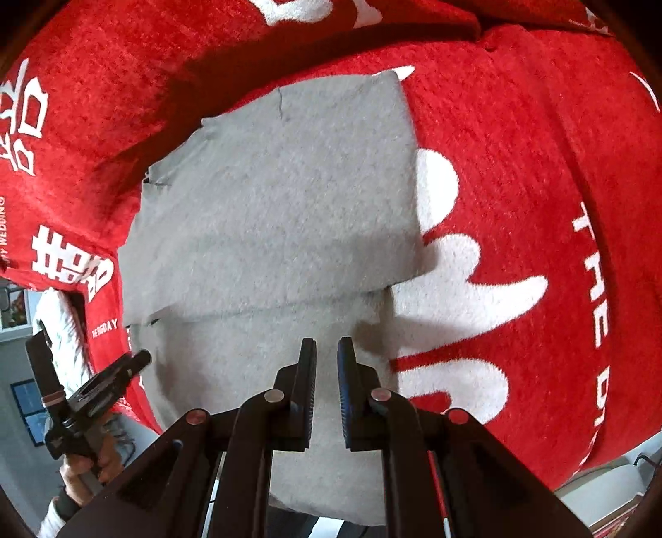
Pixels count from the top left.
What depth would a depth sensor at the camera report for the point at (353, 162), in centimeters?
15.8

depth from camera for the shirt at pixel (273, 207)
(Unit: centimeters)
18.2

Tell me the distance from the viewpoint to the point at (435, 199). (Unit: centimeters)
14.5

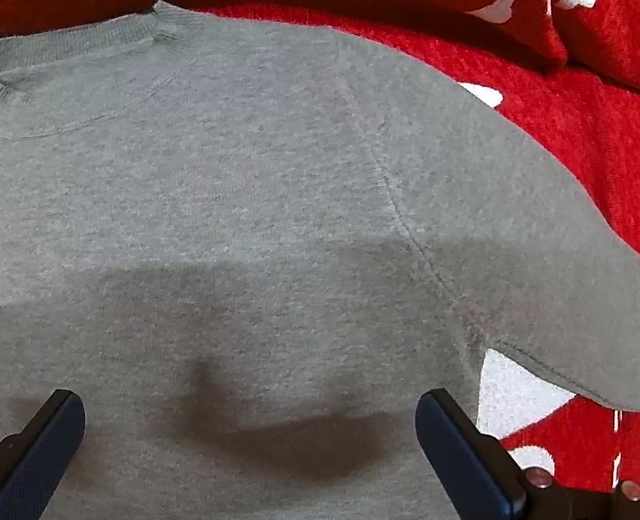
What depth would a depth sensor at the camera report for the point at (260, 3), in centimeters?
21.1

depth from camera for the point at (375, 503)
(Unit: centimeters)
17.5

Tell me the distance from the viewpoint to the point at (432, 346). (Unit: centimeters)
19.5

